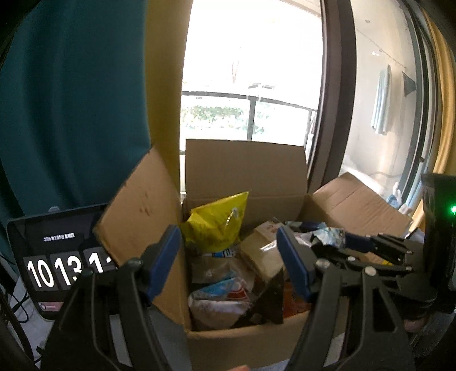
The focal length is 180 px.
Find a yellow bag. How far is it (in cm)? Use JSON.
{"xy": [216, 222], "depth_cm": 24.0}
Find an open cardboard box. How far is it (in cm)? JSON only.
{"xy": [245, 177], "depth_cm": 34.1}
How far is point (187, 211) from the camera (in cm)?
31.8
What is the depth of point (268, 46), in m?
1.415
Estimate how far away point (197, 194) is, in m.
0.321
